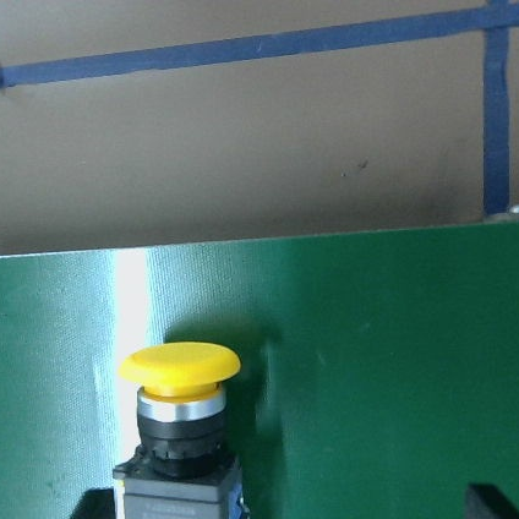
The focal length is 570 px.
- Tell me the gap between the fingertips and the yellow button at (178, 448). (in cm)
= 4
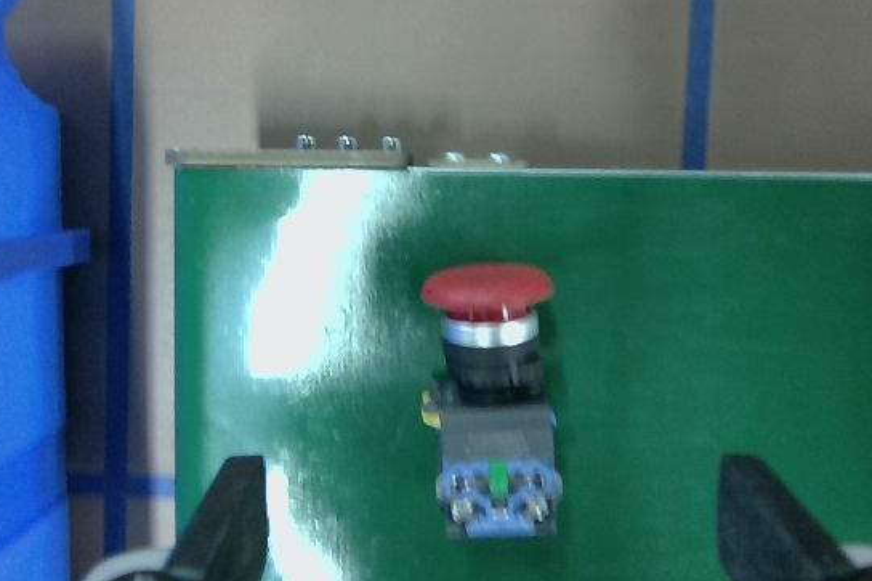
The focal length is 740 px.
- Tell me the gap between the fingertips and the red button at (489, 376). (in cm)
= 8
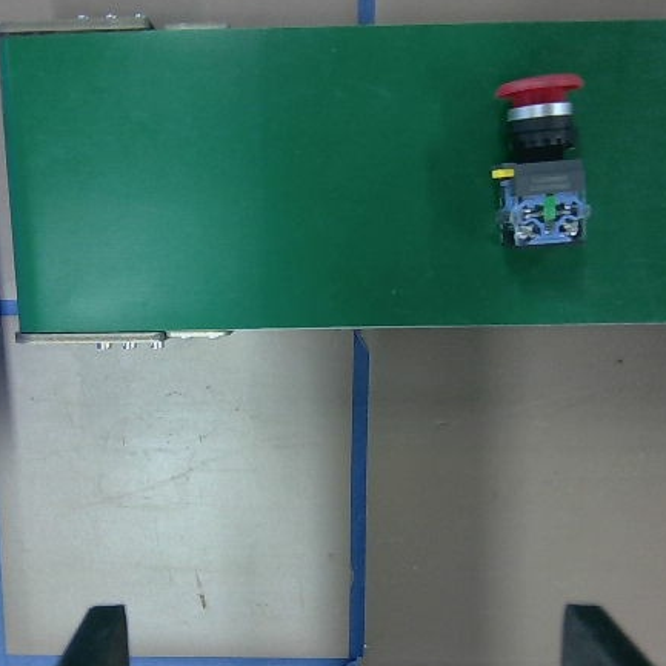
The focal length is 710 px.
- Tell me the gap between the fingertips and the red button at (542, 160). (in cm)
= 26
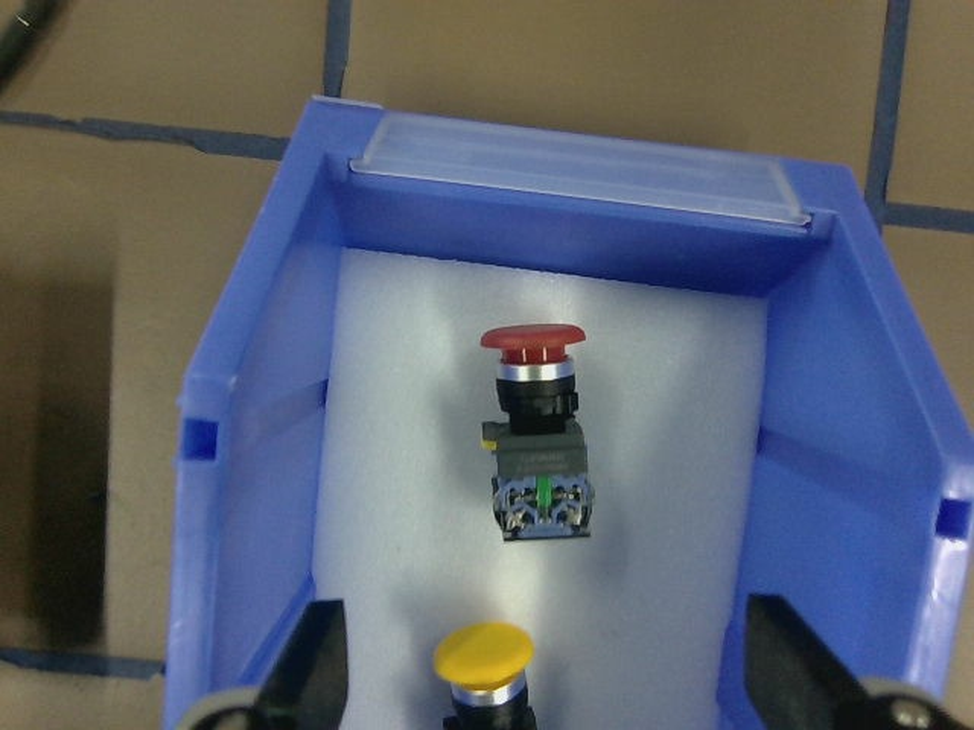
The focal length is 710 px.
- Tell me the gap between the fingertips and the red button at (536, 441). (in cm)
= 10
